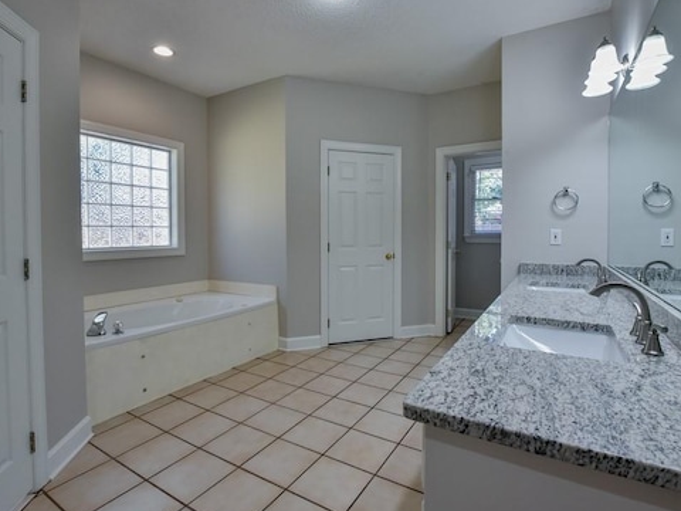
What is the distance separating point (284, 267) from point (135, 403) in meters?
1.59

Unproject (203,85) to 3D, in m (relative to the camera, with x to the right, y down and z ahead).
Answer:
(-1.38, -1.70, 3.50)

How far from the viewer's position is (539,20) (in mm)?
2435

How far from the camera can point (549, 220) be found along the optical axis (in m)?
2.54

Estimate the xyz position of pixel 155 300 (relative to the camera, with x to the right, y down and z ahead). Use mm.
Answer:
(-1767, 417, 3393)

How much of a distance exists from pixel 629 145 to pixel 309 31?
2.15m

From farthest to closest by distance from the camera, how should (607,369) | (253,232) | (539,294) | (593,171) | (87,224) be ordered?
(253,232) > (87,224) > (593,171) > (539,294) > (607,369)

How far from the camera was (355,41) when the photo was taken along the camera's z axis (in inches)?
108

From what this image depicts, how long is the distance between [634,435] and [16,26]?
2.34 meters

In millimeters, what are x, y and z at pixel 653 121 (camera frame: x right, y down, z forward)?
(1373, -595, 1609)

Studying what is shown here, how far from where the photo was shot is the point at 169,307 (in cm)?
334

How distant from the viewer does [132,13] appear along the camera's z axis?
2.30m

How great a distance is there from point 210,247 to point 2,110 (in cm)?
261

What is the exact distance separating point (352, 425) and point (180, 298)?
2.22 metres

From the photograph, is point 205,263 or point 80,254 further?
point 205,263

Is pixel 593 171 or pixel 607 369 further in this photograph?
pixel 593 171

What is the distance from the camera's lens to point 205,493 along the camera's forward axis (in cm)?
161

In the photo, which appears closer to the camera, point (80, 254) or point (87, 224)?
point (80, 254)

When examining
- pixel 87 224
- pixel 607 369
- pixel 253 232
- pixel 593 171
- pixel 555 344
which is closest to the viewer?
pixel 607 369

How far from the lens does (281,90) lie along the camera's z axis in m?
3.33

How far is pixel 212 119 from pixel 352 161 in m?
1.61

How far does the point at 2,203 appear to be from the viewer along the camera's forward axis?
1.39m

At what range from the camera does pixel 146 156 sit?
337 cm
